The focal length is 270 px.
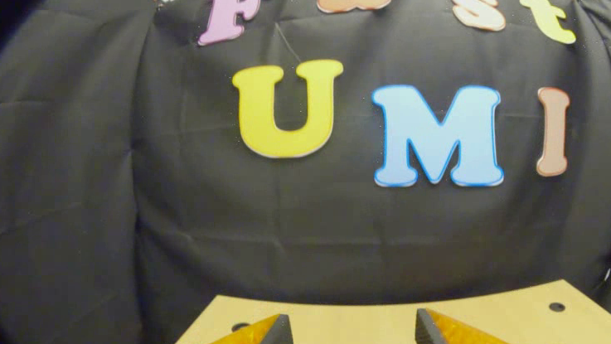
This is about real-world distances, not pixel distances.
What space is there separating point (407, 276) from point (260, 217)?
19.91 inches

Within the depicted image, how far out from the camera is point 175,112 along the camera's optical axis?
0.859 meters

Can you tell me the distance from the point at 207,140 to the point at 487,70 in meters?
0.960

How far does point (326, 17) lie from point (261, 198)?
71.8cm

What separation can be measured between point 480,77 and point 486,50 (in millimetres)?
140

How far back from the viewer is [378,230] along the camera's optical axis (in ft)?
2.393

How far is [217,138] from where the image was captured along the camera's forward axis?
0.829m

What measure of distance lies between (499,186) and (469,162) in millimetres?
137

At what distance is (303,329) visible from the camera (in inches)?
22.50

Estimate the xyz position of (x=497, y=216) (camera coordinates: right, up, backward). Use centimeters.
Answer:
(58.5, -14.9, -64.2)

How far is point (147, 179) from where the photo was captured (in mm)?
889

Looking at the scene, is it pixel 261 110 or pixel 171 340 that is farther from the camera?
pixel 171 340

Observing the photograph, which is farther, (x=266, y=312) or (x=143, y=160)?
(x=143, y=160)

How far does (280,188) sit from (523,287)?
0.953 meters

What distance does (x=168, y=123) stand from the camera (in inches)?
34.06

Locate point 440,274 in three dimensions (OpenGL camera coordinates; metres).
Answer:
(0.414, -0.364, -0.683)

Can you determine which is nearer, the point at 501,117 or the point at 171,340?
the point at 501,117

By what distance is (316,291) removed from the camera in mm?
769

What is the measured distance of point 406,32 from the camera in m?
0.709

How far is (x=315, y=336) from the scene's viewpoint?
0.541 metres

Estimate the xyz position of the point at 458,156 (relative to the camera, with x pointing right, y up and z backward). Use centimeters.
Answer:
(44.0, 6.0, -66.8)
